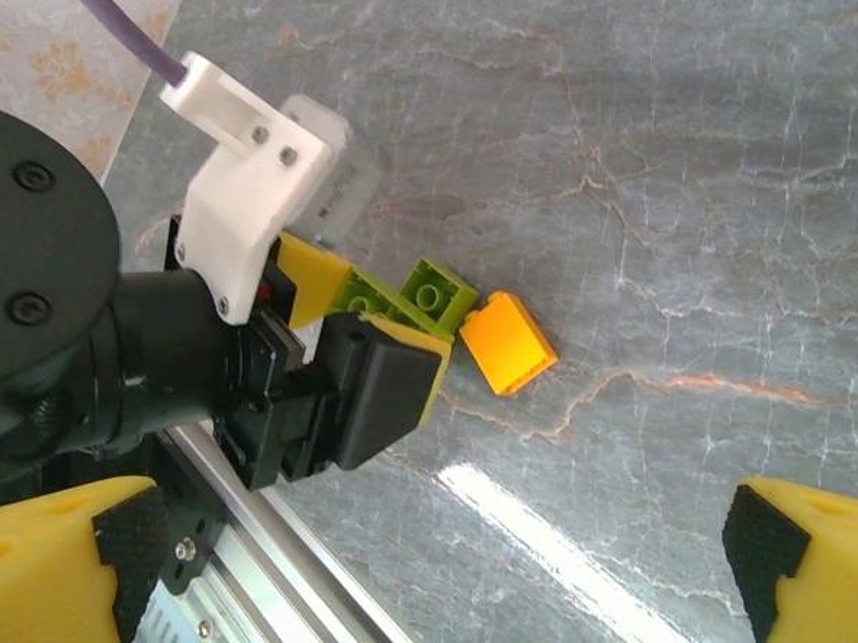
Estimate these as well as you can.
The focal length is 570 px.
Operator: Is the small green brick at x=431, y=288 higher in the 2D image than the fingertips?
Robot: Yes
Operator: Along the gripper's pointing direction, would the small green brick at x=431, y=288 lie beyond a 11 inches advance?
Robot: No
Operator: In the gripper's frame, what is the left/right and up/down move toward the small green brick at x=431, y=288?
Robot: 0.2 inches to the left / 2.1 inches down
